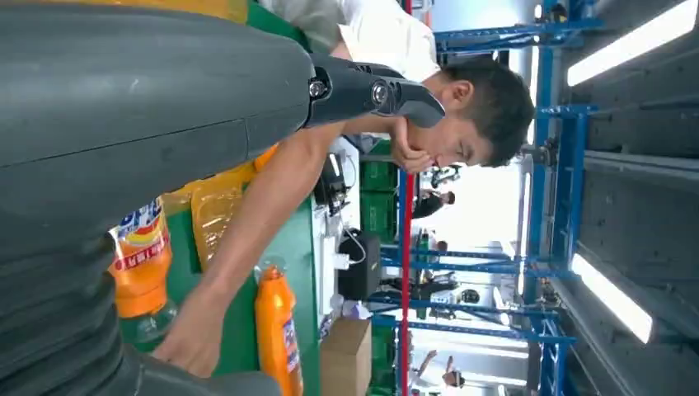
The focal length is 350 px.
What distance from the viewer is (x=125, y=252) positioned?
313 mm

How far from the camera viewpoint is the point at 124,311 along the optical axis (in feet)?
1.086
